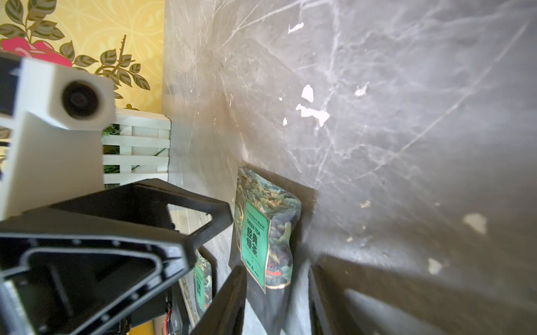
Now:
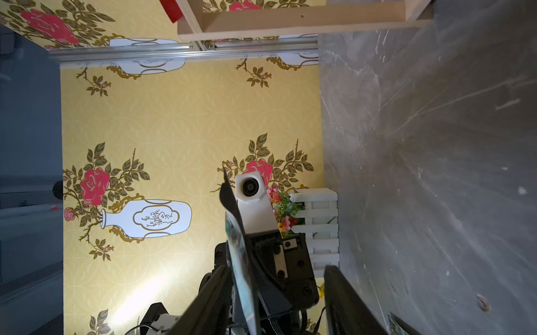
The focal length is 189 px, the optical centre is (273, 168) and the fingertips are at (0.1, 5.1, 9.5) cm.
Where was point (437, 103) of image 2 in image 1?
[254, 17]
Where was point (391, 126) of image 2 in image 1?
[219, 40]
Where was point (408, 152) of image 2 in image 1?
[226, 75]
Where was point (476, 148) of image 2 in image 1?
[269, 76]
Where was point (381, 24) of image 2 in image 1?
out of view
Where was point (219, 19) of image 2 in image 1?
out of view
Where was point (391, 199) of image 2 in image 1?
[208, 129]
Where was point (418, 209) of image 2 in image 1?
[224, 139]
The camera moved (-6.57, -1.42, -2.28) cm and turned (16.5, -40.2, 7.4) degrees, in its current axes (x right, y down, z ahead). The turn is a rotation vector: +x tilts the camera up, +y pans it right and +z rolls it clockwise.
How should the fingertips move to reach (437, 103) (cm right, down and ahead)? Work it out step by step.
In image 1: (254, 17)
Lens distortion: small
With the camera's turn undone = (254, 17) rotated by (-16.5, 40.2, -7.4) degrees = (376, 72)
Parallax in x = 376 - 437 = -61 px
Pixels from centre = 376 - 273 = 103 px
Depth = (focal length × move right - pixels from centre × move ahead) / parallax = (189 × (-6.57) - 103 × (-2.28)) / (-61) = (-1241.73 - (-234.84)) / (-61) = -1006.89 / (-61) = 16.5 cm
Right of the camera ≈ 14.3 cm
Down from the camera ≈ -5.2 cm
Offset = (right, down, depth) - fingertips = (14.3, -5.2, 16.5) - (0.1, 5.1, 9.5) = (14.2, -10.3, 7.0) cm
Would closing now pinch that exact spot? no
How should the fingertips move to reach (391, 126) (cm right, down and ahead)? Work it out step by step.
In image 1: (219, 40)
Lens distortion: small
With the camera's turn undone = (219, 40) rotated by (-16.5, 40.2, -7.4) degrees = (345, 105)
Parallax in x = 345 - 391 = -46 px
Pixels from centre = 345 - 273 = 72 px
Depth = (focal length × move right - pixels from centre × move ahead) / parallax = (189 × (-6.57) - 72 × (-2.28)) / (-46) = (-1241.73 - (-164.16)) / (-46) = -1077.57 / (-46) = 23.4 cm
Right of the camera ≈ 14.5 cm
Down from the camera ≈ -4.9 cm
Offset = (right, down, depth) - fingertips = (14.5, -4.9, 23.4) - (0.1, 5.1, 9.5) = (14.4, -10.0, 13.9) cm
Would closing now pinch that exact spot? no
